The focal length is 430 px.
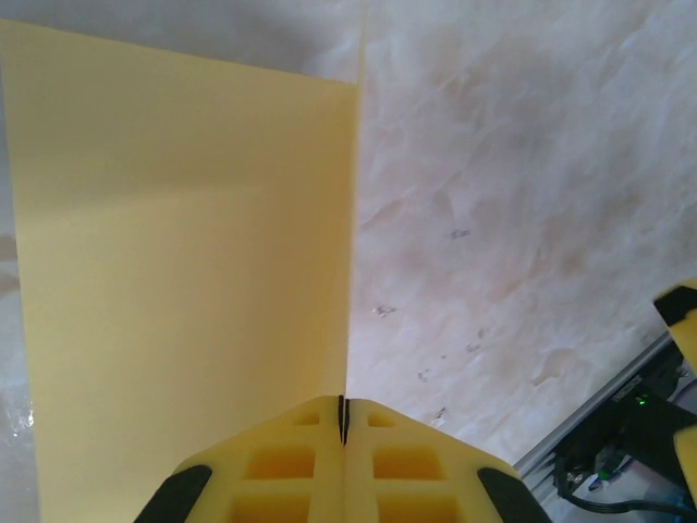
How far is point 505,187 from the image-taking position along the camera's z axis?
0.220m

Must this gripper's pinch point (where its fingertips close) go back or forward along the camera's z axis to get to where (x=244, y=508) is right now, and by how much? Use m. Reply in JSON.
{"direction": "back", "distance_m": 0.034}

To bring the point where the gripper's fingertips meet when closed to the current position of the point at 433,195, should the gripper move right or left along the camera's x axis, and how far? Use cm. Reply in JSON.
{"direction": "right", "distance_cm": 4.1}

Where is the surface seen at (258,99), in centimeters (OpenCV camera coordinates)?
(-2.7, -5.4, 14.0)

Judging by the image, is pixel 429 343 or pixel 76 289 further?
pixel 429 343

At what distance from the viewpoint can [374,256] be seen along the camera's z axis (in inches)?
7.39

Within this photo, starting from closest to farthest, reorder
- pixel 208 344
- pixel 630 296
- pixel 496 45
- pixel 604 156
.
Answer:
pixel 208 344
pixel 496 45
pixel 604 156
pixel 630 296

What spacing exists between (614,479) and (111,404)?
51.9 cm

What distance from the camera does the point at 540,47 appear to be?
202 millimetres

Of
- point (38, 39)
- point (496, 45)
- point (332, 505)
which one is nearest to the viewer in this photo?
point (332, 505)

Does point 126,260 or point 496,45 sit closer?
point 126,260

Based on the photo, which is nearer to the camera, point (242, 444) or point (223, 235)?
point (242, 444)

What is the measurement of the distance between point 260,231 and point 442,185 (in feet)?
0.294

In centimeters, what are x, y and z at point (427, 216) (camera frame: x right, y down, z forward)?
(4.0, -2.2, 19.7)

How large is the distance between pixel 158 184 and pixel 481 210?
15.2cm

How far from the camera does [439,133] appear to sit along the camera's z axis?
0.185m

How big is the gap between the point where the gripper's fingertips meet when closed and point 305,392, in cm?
10.0

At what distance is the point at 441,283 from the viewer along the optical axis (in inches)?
8.55

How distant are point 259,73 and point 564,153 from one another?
0.594 ft

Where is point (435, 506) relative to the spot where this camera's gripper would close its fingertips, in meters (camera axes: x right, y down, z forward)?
(0.012, -0.001, -0.034)

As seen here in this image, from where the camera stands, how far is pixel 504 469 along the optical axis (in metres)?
0.064

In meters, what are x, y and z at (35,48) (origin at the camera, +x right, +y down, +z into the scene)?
(-0.077, -0.055, 0.107)

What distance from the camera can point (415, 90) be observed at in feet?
0.564

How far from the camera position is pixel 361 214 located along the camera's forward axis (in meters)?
0.177

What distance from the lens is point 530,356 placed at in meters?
0.288

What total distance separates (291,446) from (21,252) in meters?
0.100

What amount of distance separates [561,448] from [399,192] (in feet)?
1.004
